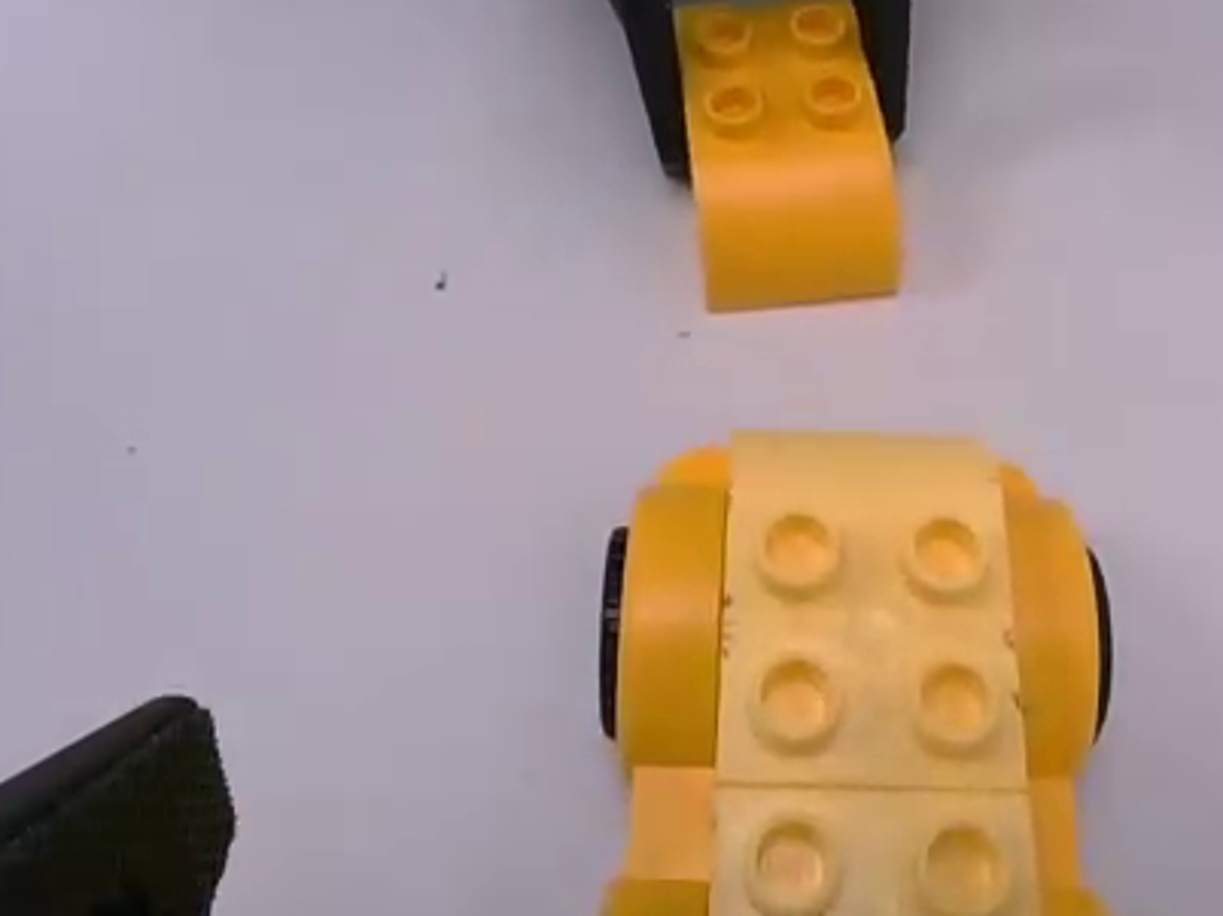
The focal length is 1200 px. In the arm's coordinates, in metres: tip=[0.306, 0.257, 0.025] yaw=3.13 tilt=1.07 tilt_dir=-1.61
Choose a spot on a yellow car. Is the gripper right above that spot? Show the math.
Yellow car: pixel (859, 628)
Going straight down, the gripper lands at: (780, 832)
Gap right in the picture ≈ 0.008 m
Gap up in the picture ≈ 0.020 m
Picture right, in the arm's axes = (cos(yaw), sin(yaw)) = (cos(3.13), sin(3.13)) = (-1.000, 0.012)
Picture up, in the arm's axes = (-sin(yaw), cos(yaw)) = (-0.012, -1.000)
Move = gap right × picture right + gap up × picture up = 0.008 × (-1.000, 0.012) + 0.020 × (-0.012, -1.000) = (-0.008, -0.020) m
Goal = tip + move = (0.306, 0.257) + (-0.008, -0.020) = (0.298, 0.237) m
Distance to move = √((-0.008)² + (-0.020)²) = 0.022 m
Lined up (within 0.02 m)? 0.022 ≥ 0.02, so no
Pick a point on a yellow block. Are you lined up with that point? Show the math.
Yellow block: pixel (786, 123)
Going straight down, the gripper lands at: (780, 832)
Gap right in the picture ≈ 0.002 m
Gap up in the picture ≈ 0.111 m
Picture right, in the arm's axes = (cos(yaw), sin(yaw)) = (cos(3.13), sin(3.13)) = (-1.000, 0.012)
Picture up, in the arm's axes = (-sin(yaw), cos(yaw)) = (-0.012, -1.000)
Move = gap right × picture right + gap up × picture up = 0.002 × (-1.000, 0.012) + 0.111 × (-0.012, -1.000) = (-0.003, -0.111) m
Goal = tip + move = (0.306, 0.257) + (-0.003, -0.111) = (0.303, 0.146) m
Distance to move = √((-0.003)² + (-0.111)²) = 0.111 m
Lined up (within 0.02 m)? 0.111 ≥ 0.02, so no
